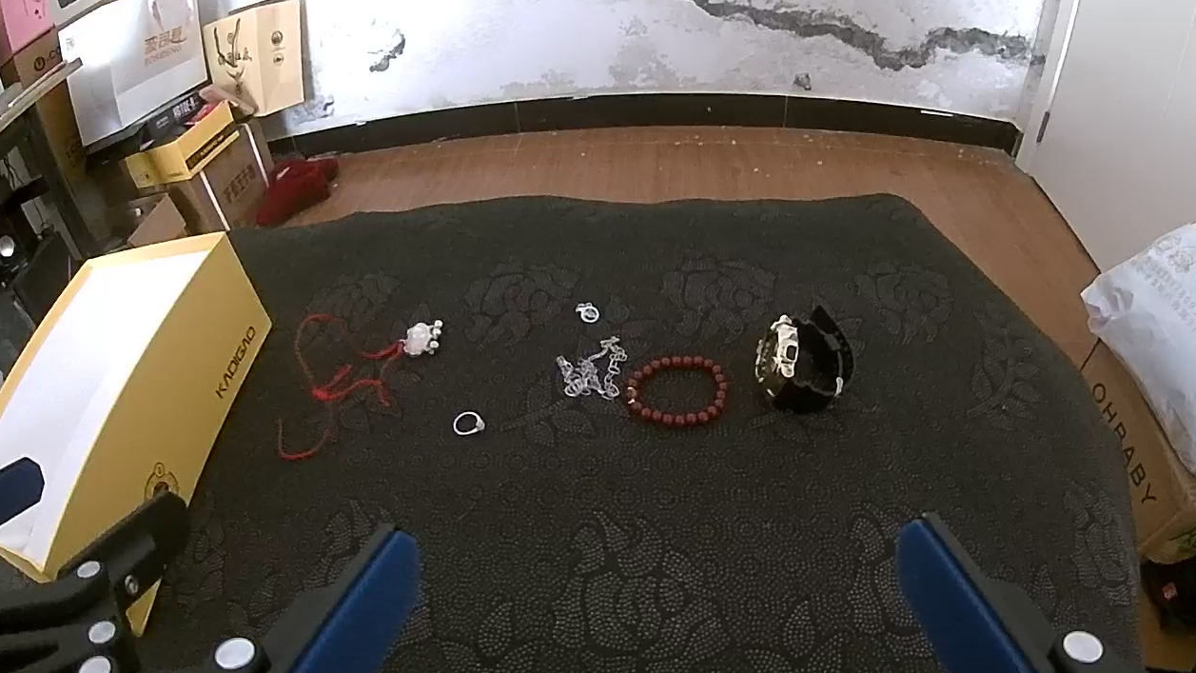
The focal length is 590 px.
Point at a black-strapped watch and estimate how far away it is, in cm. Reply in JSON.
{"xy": [798, 390], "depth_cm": 36.2}
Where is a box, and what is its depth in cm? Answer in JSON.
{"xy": [222, 197], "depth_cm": 120.3}
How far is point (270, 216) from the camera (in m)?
1.347
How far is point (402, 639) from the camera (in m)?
0.279
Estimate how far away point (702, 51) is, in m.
1.460
